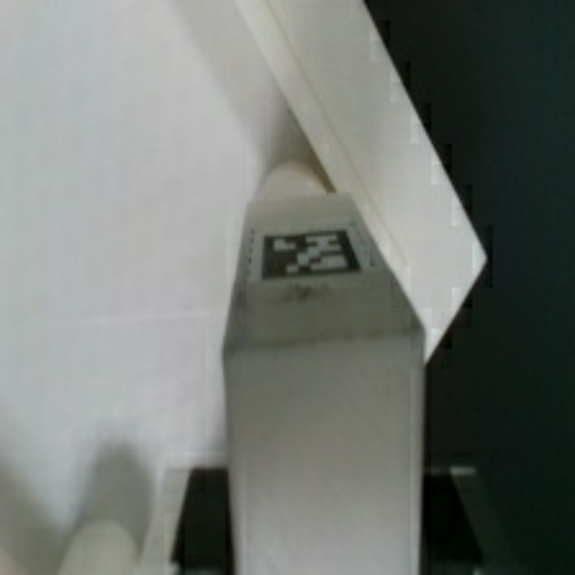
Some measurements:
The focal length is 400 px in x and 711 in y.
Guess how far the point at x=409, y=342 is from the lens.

6.0 centimetres

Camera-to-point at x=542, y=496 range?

18.6 centimetres

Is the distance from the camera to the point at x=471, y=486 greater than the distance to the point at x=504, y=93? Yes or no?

no

